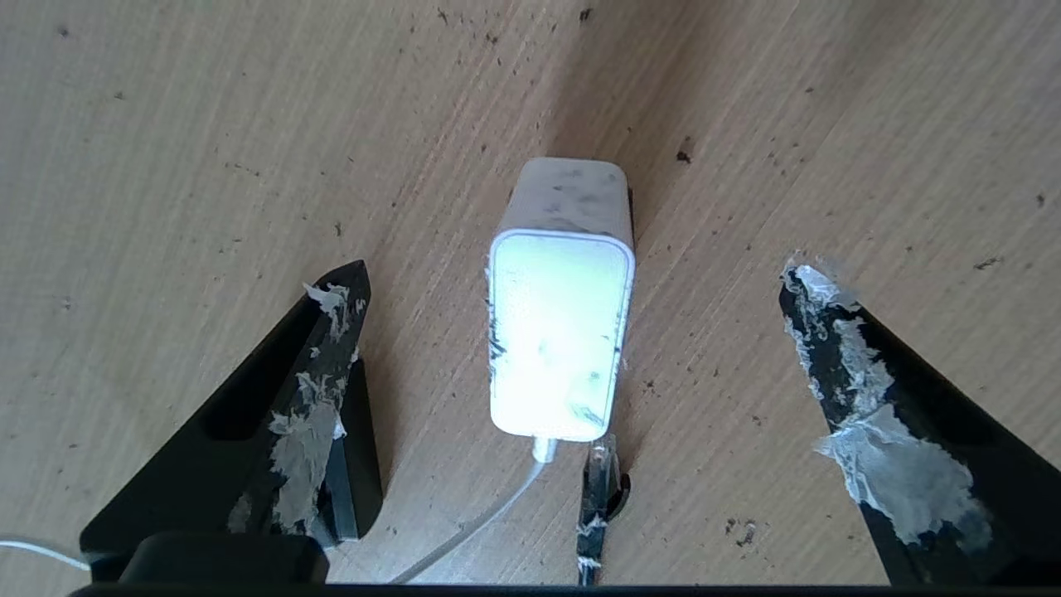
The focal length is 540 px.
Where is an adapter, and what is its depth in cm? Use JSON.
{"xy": [562, 331], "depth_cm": 11.3}
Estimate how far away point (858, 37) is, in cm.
14.2
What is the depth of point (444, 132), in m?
0.158
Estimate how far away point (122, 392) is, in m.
0.190
